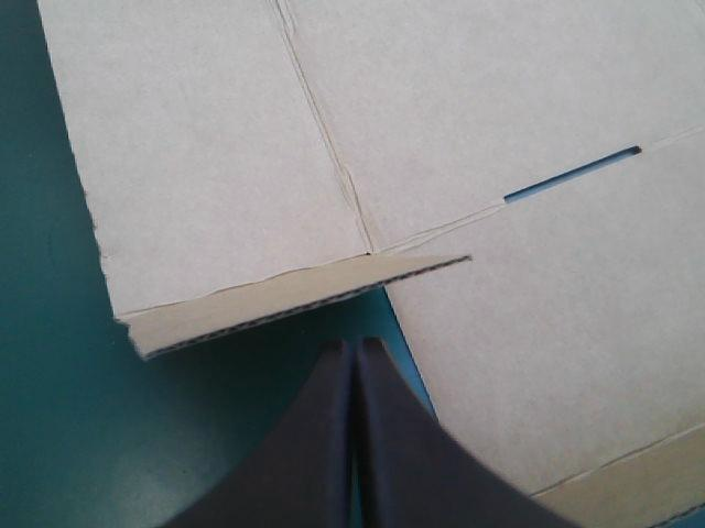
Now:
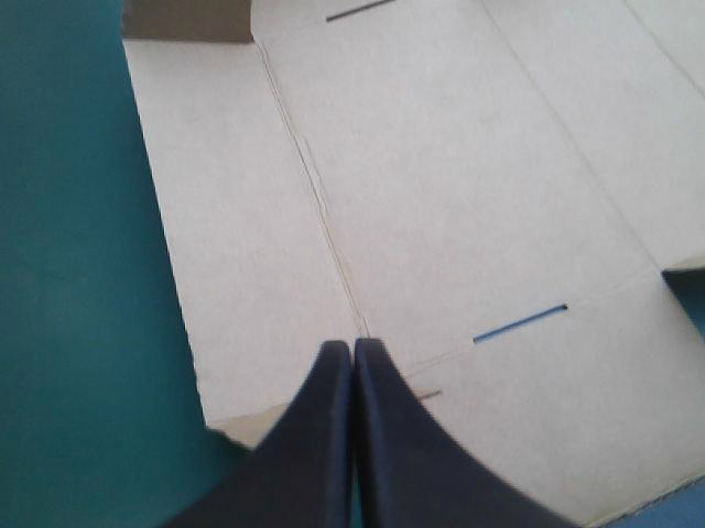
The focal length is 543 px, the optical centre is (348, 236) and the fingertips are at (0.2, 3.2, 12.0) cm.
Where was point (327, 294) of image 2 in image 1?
[297, 143]
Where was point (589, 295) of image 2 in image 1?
[673, 132]
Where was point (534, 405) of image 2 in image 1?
[592, 282]
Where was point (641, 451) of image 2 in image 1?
out of view
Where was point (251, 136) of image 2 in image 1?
out of view
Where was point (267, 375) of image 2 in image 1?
[208, 249]
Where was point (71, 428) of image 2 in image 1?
out of view
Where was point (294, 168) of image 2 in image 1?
out of view
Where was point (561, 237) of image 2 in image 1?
[632, 55]
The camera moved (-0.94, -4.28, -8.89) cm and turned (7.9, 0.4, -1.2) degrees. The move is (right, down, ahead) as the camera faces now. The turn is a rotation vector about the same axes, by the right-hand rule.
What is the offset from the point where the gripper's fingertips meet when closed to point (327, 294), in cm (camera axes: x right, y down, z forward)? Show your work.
Match in image 1: (297, 143)
Lens distortion: small
Without the rotation = (297, 143) rotated by (-7.9, -0.4, 1.2) degrees = (295, 218)
Parallax in y = 218 - 294 = -76 px
Pixels from centre = 218 - 236 = -18 px
Depth = (focal length × move down - pixels from centre × move ahead) / parallax = (543 × (-4.28) - (-18) × (-8.89)) / (-76) = (-2324.04 - 160.02) / (-76) = -2484.06 / (-76) = 32.7 cm
Right of the camera = (x - centre x) × depth / focal length = (327 - 348) × 32.7 / 543 = -1.3 cm
Down from the camera = (y - centre y) × depth / focal length = (294 - 236) × 32.7 / 543 = 3.5 cm
From the fingertips = (right, down, depth) - fingertips = (-1.3, 3.5, 32.7) - (0.2, 3.2, 12.0) = (-1.5, 0.3, 20.7) cm
Would closing now pinch that exact spot? no
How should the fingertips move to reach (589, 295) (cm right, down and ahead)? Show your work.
Match in image 1: (673, 132)
Lens distortion: small
Without the rotation = (673, 132) rotated by (-7.9, -0.4, 1.2) degrees = (664, 215)
Parallax in y = 215 - 295 = -80 px
Pixels from centre = 215 - 236 = -21 px
Depth = (focal length × move down - pixels from centre × move ahead) / parallax = (543 × (-4.28) - (-21) × (-8.89)) / (-80) = (-2324.04 - 186.69) / (-80) = -2510.73 / (-80) = 31.4 cm
Right of the camera = (x - centre x) × depth / focal length = (589 - 348) × 31.4 / 543 = 13.9 cm
Down from the camera = (y - centre y) × depth / focal length = (295 - 236) × 31.4 / 543 = 3.4 cm
From the fingertips = (right, down, depth) - fingertips = (13.9, 3.4, 31.4) - (0.2, 3.2, 12.0) = (13.7, 0.2, 19.4) cm
Would closing now pinch that exact spot? no
